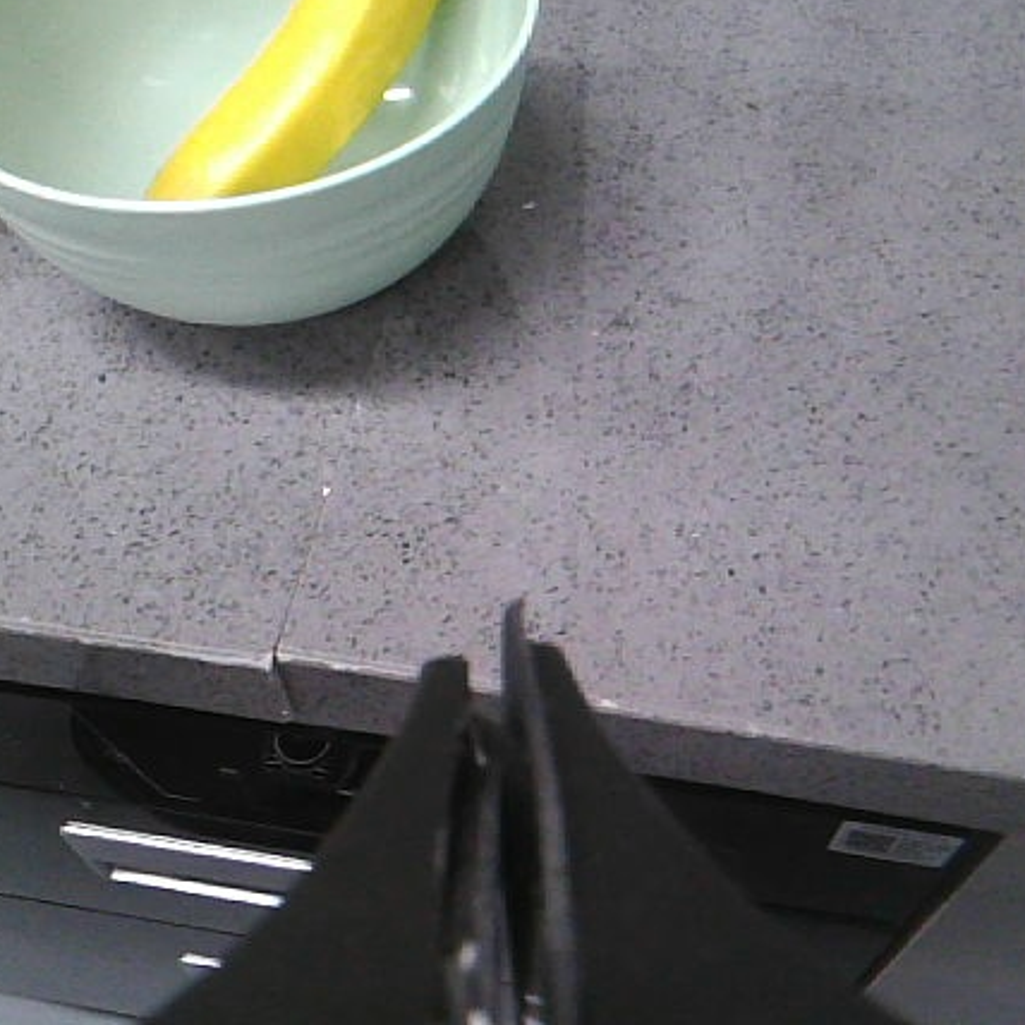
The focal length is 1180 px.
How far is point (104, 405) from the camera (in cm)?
39.8
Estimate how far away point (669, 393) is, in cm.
39.1
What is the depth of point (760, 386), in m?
0.391
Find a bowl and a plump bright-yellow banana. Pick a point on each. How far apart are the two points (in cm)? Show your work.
Bowl: pixel (94, 20), depth ≈ 43.8 cm
Plump bright-yellow banana: pixel (319, 77), depth ≈ 40.1 cm
Gap in the image plane ≈ 9.3 cm
Depth gap = 43.8 - 40.1 = 3.7 cm
Total distance = sqrt(gap in the image plane^2 + depth gap^2) = sqrt(9.3^2 + 3.7^2) = 10.0 cm
